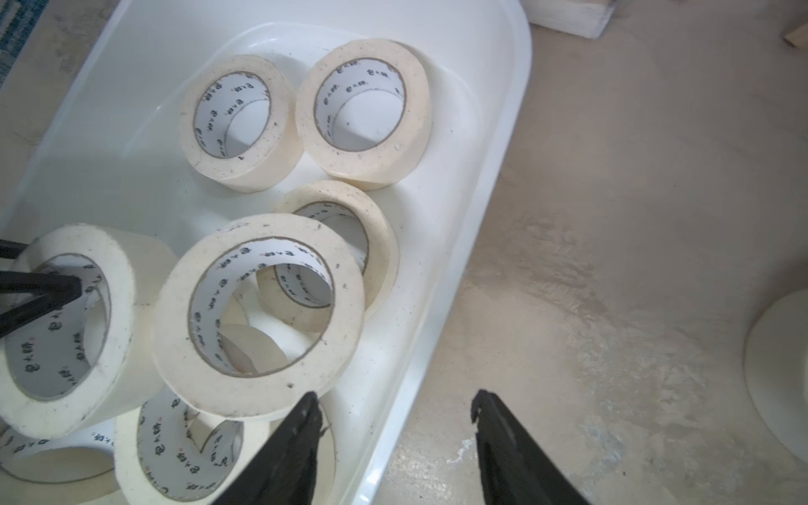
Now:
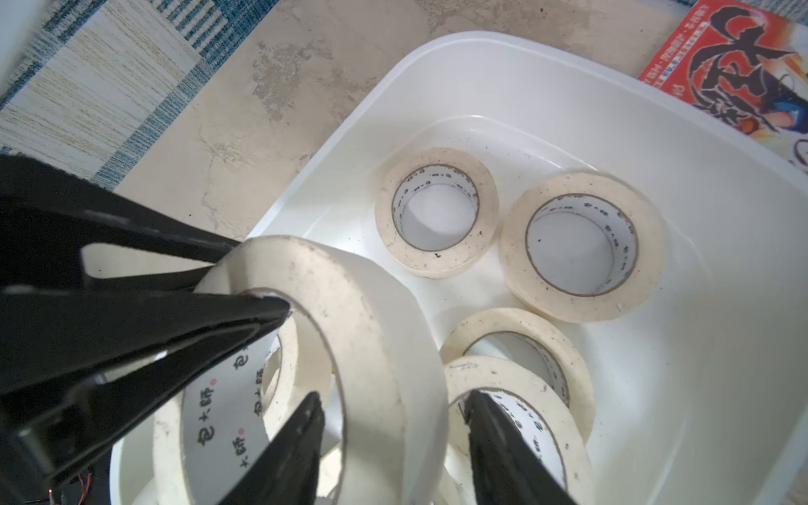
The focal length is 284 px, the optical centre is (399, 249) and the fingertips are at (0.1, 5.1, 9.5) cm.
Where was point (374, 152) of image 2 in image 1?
[165, 80]
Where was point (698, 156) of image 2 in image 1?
out of view
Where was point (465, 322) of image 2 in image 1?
[274, 209]
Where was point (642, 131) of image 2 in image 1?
out of view
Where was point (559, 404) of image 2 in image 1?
[332, 236]
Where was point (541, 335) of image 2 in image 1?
[338, 195]
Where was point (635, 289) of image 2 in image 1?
[408, 128]
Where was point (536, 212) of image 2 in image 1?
[320, 89]
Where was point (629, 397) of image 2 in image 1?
[440, 232]
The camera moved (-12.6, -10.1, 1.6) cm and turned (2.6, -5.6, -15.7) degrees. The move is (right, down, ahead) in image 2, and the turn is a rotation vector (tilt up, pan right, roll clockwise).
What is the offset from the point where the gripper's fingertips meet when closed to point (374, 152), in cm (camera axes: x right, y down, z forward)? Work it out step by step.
Match in image 1: (165, 80)
Lens distortion: small
Without the rotation = (165, 80) rotated by (-2.6, 5.6, 15.7) degrees = (260, 59)
Shift in x = 260 − 374 = -114 px
Pixels from centre = 260 − 399 = -139 px
Depth = (focal length × move right − pixels from centre × move ahead) / shift = (284 × (-12.6) − (-139) × 1.6) / (-114) = (-3578.4 − (-222.4)) / (-114) = -3356 / (-114) = 29.4 cm
Right of the camera ≈ -2.6 cm
Down from the camera ≈ -9.4 cm
From the fingertips = (right, down, depth) − fingertips = (-2.6, -9.4, 29.4) − (0.1, 5.1, 9.5) = (-2.7, -14.5, 19.9) cm
Between the fingers? no
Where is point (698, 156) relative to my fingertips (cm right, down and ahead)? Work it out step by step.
Match in image 1: out of view, so can't triangulate
Estimated depth ≈ 19.3 cm
Right of the camera ≈ 20.4 cm
Down from the camera ≈ -5.9 cm
From the fingertips = (right, down, depth) − fingertips = (20.4, -5.9, 19.3) − (0.1, 5.1, 9.5) = (20.3, -11.0, 9.8) cm
Between the fingers? no
